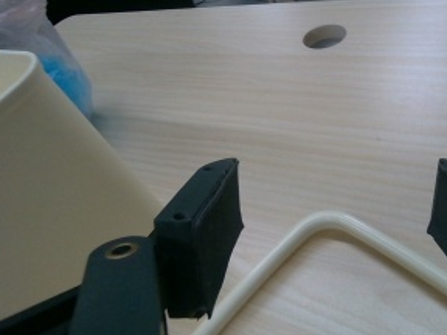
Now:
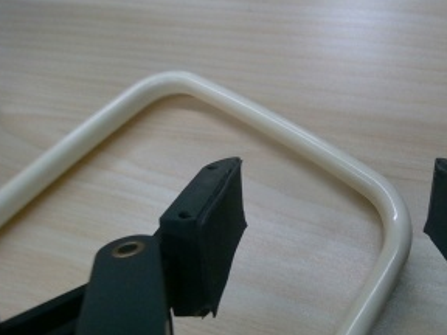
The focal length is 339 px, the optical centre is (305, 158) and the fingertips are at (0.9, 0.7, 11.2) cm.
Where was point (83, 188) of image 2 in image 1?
[260, 313]
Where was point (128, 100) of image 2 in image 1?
[296, 234]
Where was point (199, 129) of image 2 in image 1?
[346, 259]
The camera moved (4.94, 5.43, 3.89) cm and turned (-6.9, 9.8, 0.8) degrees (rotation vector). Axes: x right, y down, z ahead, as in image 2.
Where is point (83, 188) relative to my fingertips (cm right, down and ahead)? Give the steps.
Match in image 1: (260, 313)
Lens distortion: small
Without the rotation = (260, 313) rotated by (6.9, -9.8, -0.8) degrees = (204, 272)
Disparity in x = 204 - 83 = 121 px
Pixels from centre = 204 - 305 = -101 px
Depth = (focal length × move right - pixels from centre × move ahead) / disparity = (339 × 4.94 - (-101) × 3.89) / 121 = (1674.66 - (-392.89)) / 121 = 2067.55 / 121 = 17.1 cm
Right of the camera ≈ -11.4 cm
Down from the camera ≈ 1.5 cm
Offset = (right, down, depth) - fingertips = (-11.4, 1.5, 17.1) - (0.9, 0.7, 11.2) = (-12.3, 0.8, 5.9) cm
Would the fingertips close on that exact spot? no
